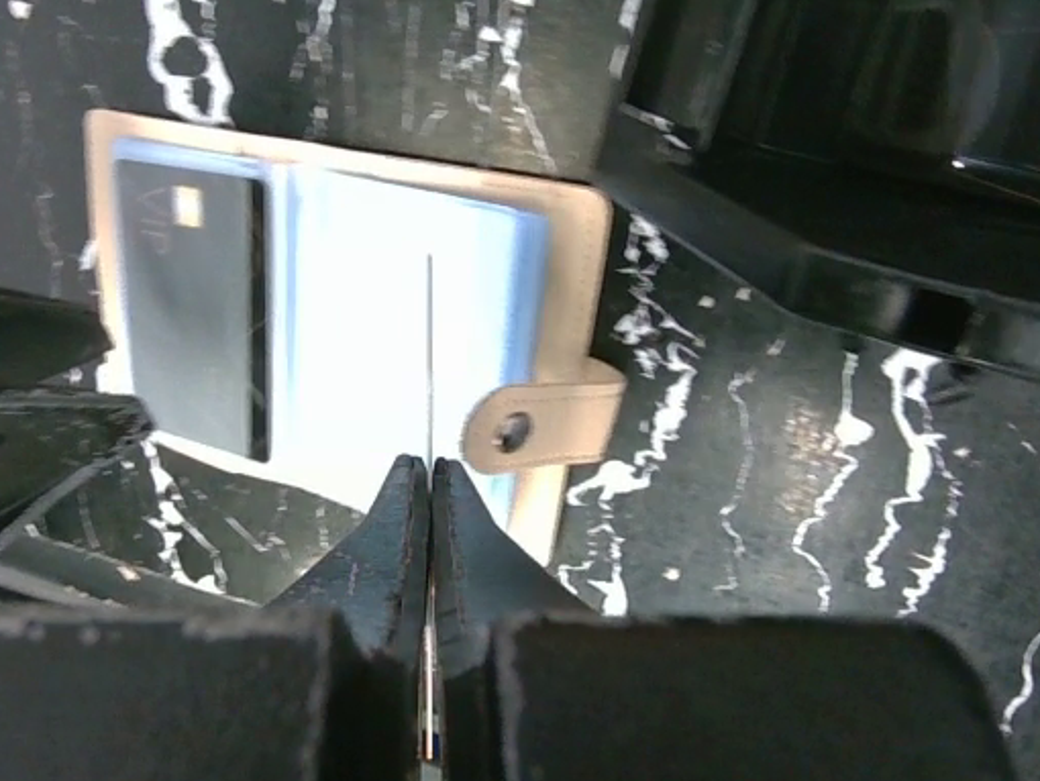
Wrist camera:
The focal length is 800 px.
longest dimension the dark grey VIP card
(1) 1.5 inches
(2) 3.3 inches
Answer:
(2)
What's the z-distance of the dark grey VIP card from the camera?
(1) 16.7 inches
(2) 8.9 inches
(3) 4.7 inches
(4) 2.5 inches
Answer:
(2)
